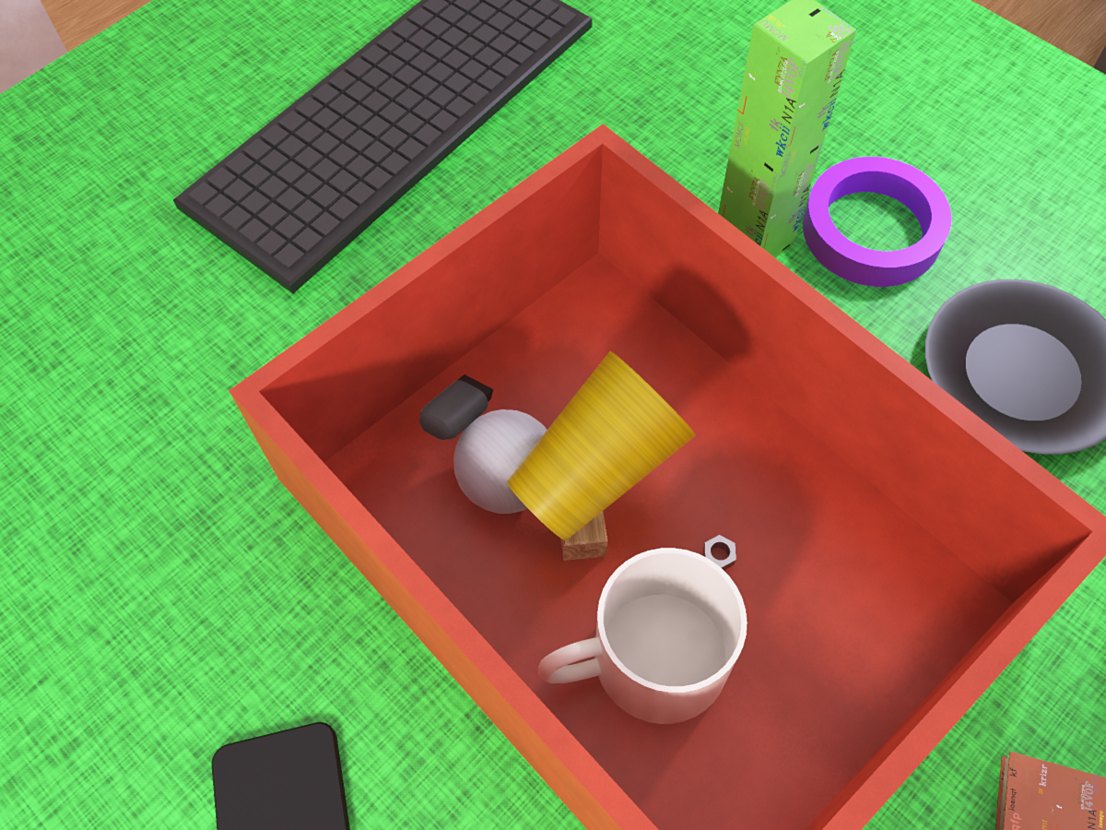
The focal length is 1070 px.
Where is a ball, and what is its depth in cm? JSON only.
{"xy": [495, 457], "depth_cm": 65.3}
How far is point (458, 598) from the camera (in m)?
0.68
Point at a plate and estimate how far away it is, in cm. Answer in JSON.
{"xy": [1024, 362], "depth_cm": 75.3}
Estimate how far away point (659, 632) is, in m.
0.66
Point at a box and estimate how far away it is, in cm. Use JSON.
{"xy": [783, 120], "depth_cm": 66.4}
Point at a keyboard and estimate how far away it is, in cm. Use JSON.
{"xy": [375, 129], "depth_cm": 85.0}
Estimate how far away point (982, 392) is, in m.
0.74
